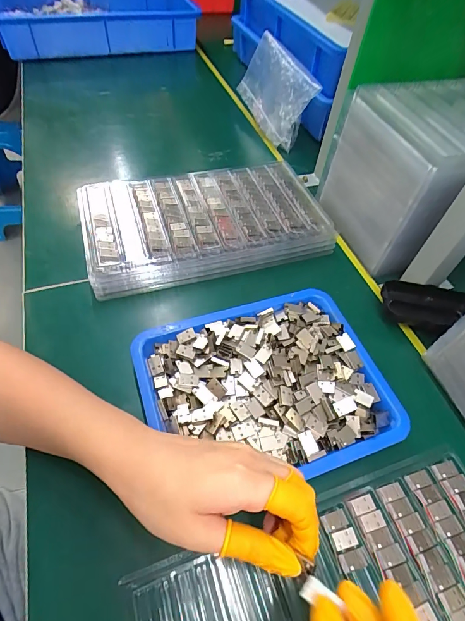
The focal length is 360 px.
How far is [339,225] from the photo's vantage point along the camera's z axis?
1.977 ft

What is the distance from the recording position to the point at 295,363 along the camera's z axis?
33.2cm

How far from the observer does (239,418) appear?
1.002ft

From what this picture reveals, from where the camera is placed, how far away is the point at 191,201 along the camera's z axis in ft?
1.522

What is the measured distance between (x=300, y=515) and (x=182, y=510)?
67mm

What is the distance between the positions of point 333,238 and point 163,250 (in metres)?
0.211

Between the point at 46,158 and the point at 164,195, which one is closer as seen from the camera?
the point at 164,195

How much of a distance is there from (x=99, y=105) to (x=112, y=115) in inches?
1.64

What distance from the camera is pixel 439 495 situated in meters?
0.294

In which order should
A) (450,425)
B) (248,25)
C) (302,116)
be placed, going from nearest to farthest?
(450,425), (302,116), (248,25)

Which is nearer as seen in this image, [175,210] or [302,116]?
[175,210]

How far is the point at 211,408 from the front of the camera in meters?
0.311

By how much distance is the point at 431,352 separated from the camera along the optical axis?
358 millimetres

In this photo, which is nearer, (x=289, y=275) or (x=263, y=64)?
(x=289, y=275)

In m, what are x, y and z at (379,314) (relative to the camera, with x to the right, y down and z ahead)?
(0.170, 0.005, 0.411)

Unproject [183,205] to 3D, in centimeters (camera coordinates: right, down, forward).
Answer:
(-6.4, -13.7, 46.1)

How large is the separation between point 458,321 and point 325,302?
124 millimetres

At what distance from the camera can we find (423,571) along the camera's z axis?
0.262 m

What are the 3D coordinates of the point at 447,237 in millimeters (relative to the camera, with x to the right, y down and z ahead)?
(218, -74, 361)

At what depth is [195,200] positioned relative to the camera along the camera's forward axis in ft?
1.527

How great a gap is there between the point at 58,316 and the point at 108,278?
68mm

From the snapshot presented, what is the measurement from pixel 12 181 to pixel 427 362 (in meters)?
1.820

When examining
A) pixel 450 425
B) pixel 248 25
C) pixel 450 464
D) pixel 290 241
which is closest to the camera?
pixel 450 464
